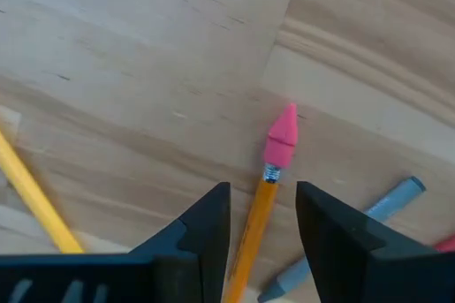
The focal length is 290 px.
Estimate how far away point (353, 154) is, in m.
0.124
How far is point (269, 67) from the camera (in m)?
0.116
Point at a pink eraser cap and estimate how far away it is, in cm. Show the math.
Pixel: (282, 135)
Edge pixels: (276, 165), (290, 104)
Apparent size = √((290 - 276)² + (165 - 104)²) = 63 px
Actual size ≈ 2.6 cm
Depth = focal length · actual size / apparent size = 290 · 2.6 / 63 = 12.0 cm
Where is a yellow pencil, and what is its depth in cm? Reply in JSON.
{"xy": [7, 160], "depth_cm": 11.8}
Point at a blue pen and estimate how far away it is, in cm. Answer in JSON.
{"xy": [409, 188], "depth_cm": 12.4}
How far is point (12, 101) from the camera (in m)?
0.119
